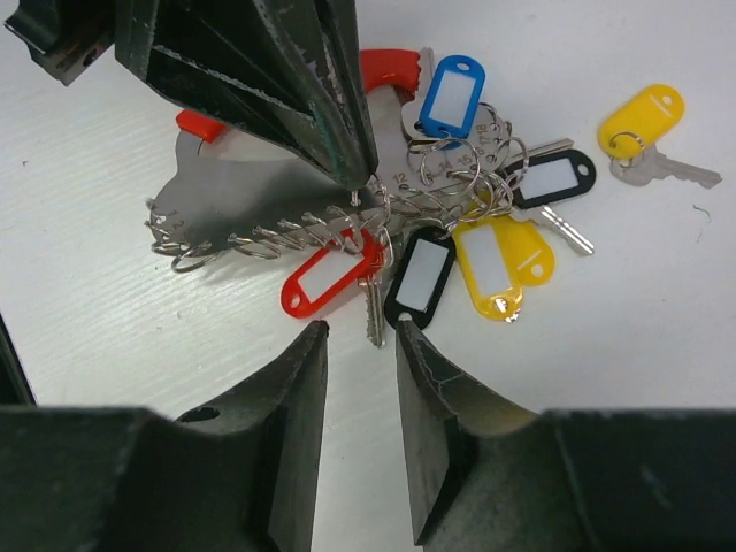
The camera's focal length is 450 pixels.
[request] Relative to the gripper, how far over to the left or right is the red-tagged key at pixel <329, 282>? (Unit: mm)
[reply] Left: 14 millimetres
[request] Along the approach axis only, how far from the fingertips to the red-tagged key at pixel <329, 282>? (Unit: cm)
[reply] 3.8 centimetres
